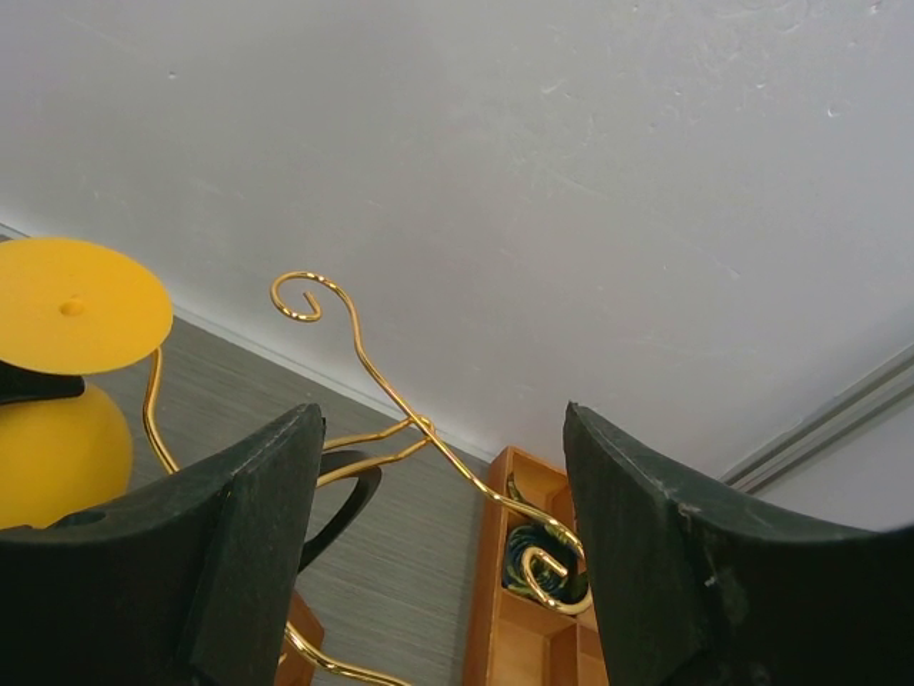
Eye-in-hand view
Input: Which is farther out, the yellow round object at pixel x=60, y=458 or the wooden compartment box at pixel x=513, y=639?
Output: The wooden compartment box
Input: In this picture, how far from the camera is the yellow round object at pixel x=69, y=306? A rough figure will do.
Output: Approximately 0.23 metres
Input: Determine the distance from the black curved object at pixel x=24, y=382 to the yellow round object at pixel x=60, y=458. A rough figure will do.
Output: Approximately 0.04 metres
